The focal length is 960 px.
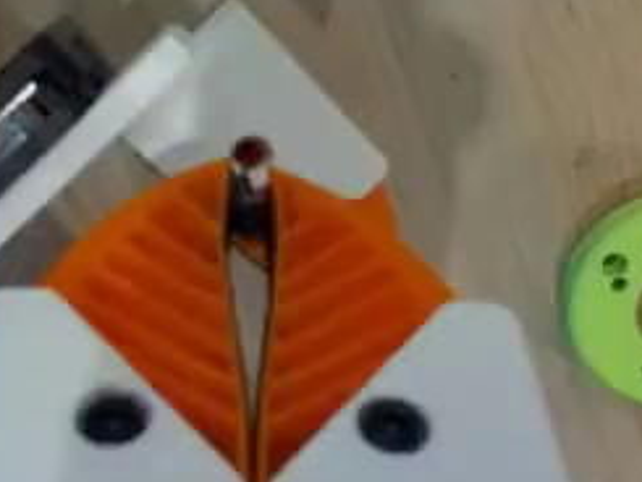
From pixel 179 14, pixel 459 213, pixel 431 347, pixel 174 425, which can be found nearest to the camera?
pixel 174 425

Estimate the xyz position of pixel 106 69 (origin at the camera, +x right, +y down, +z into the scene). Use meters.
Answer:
(-0.051, -0.040, 0.220)

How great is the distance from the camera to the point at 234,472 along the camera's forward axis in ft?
0.442

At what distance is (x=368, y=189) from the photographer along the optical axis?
22.6 centimetres

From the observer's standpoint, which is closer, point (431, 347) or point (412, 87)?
point (431, 347)

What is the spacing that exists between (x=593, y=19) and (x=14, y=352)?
11.45 inches

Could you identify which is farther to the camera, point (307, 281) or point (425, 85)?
point (425, 85)

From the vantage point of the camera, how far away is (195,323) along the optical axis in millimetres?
164

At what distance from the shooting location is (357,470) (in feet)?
0.450

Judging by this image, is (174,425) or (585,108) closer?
(174,425)

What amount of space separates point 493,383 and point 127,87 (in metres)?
0.096

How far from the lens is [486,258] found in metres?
0.406

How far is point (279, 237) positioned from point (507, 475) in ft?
0.199

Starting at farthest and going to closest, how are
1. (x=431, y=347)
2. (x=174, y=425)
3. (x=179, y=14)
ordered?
(x=179, y=14)
(x=431, y=347)
(x=174, y=425)

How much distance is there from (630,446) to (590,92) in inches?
6.27

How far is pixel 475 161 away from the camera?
0.392 m

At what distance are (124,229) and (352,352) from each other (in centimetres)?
4.7

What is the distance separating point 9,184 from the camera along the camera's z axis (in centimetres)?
19.8

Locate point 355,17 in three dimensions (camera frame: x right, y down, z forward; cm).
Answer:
(1.3, -8.7, 37.0)

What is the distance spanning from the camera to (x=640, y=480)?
44.4 centimetres

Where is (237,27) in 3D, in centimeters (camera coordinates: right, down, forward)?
(-1.8, -4.7, 20.7)

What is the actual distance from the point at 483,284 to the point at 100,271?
26.6 centimetres

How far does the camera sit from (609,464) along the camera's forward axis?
1.448 ft
